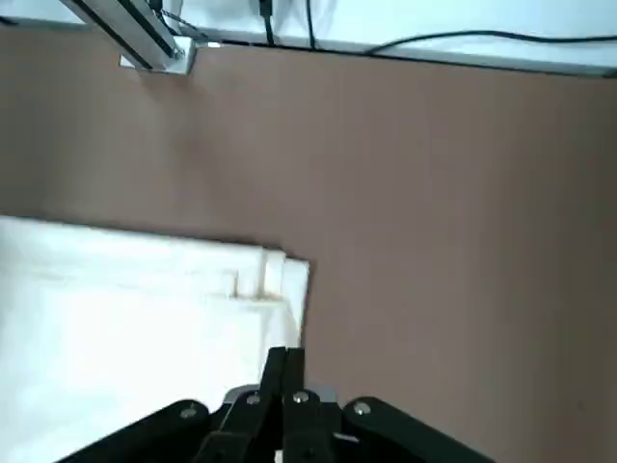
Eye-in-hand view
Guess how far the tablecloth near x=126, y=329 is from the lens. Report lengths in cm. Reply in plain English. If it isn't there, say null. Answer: Seen from the camera, the tablecloth near x=126, y=329 lies at a depth of 37.5 cm.
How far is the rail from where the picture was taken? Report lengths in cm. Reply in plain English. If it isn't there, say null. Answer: Seen from the camera, the rail lies at a depth of 37.5 cm.
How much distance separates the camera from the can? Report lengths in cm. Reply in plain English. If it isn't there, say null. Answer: null
